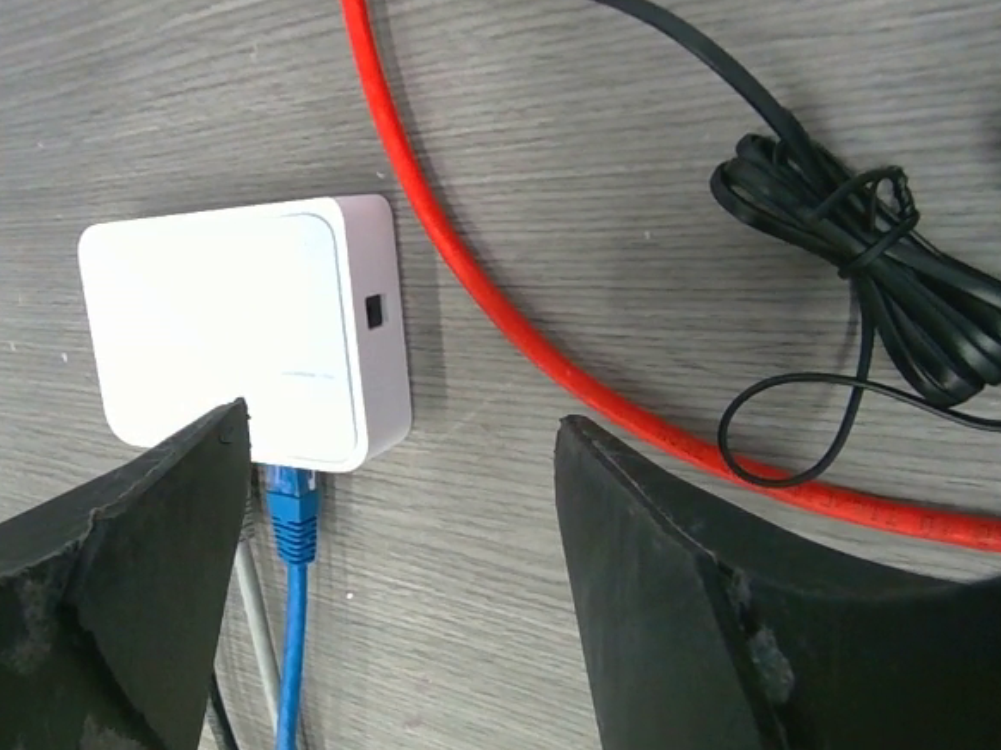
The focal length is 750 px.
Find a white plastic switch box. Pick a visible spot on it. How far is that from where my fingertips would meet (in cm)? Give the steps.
Where the fingertips would meet: pixel (393, 429), depth ≈ 14.9 cm
White plastic switch box: pixel (245, 303), depth ≈ 19.6 cm
Forward = object depth − fingertip depth = 19.6 − 14.9 = 4.7 cm
Right of the fingertips ≈ -4.0 cm
Down from the fingertips ≈ -2.8 cm
Straight-line distance = √(forward² + right² + down²) = √(4.7² + (-4.0)² + (-2.8)²) = 6.8 cm
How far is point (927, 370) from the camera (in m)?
0.128
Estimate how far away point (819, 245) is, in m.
0.133
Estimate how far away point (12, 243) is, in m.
0.285
